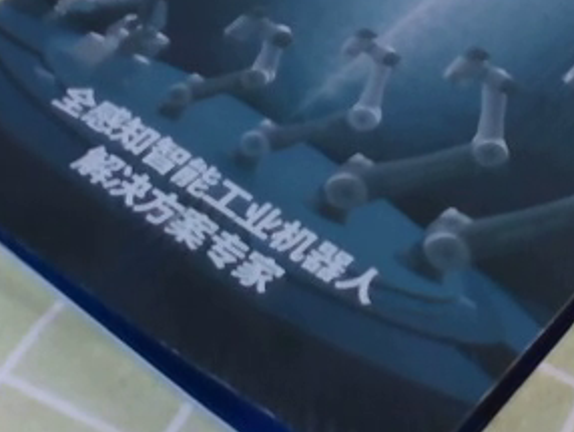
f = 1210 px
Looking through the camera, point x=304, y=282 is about 329 millimetres away.
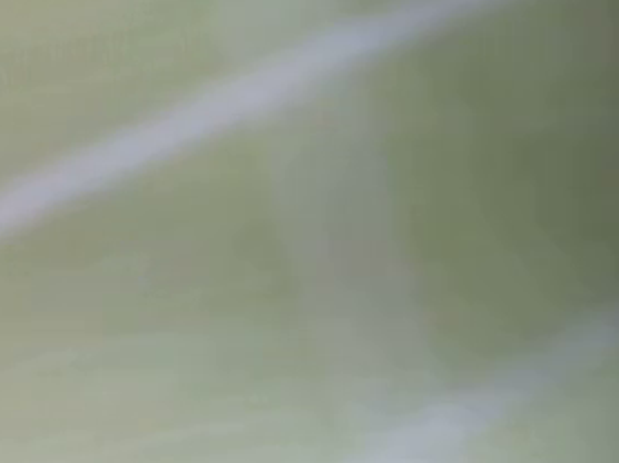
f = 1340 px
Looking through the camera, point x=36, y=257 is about 138 millimetres away.
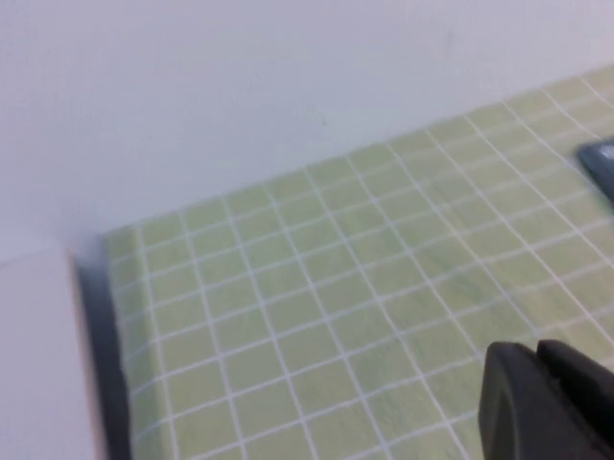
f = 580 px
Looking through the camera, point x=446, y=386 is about 447 millimetres away.
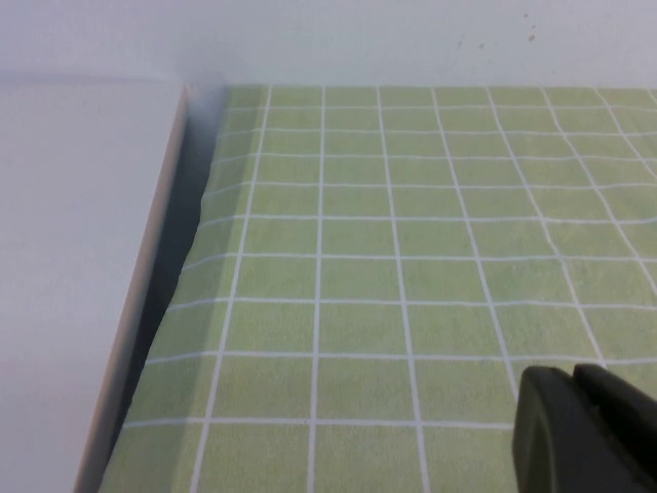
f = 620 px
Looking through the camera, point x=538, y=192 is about 451 millimetres away.
